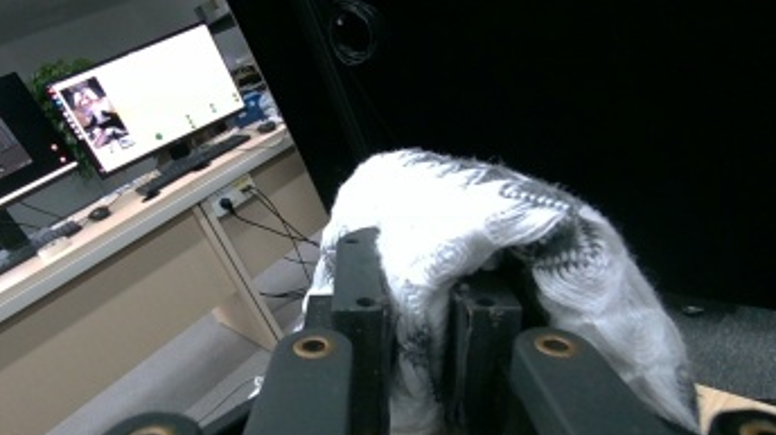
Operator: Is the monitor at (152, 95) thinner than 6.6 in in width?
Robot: no
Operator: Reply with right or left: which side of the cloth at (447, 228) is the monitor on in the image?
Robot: left
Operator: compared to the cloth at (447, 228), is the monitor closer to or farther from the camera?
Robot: farther
